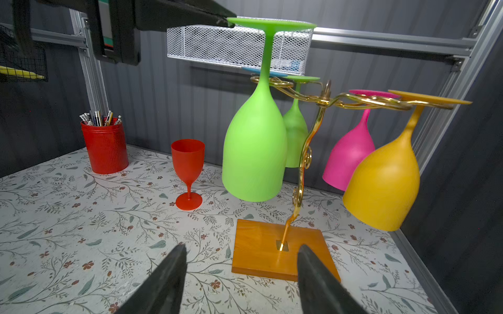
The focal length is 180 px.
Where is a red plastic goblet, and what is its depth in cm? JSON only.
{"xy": [189, 167], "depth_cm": 43.0}
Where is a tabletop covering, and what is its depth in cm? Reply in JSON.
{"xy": [89, 229], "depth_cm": 40.0}
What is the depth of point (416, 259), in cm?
45.3
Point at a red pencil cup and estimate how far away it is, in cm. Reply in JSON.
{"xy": [105, 139], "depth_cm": 54.3}
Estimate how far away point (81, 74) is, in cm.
70.0
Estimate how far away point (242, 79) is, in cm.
60.5
